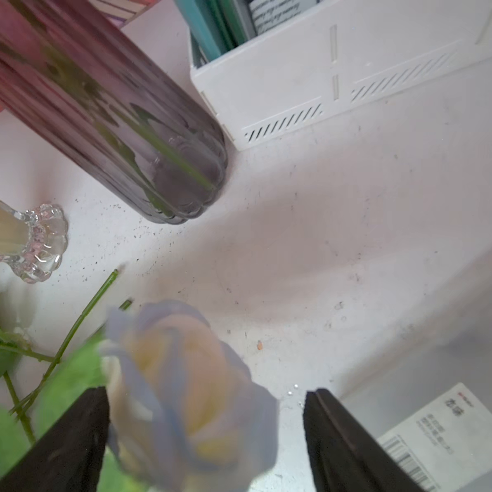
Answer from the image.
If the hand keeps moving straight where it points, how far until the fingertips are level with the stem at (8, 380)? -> 16.4 cm
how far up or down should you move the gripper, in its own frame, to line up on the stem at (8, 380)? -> Down by 19.3 cm
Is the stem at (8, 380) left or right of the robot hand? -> Left
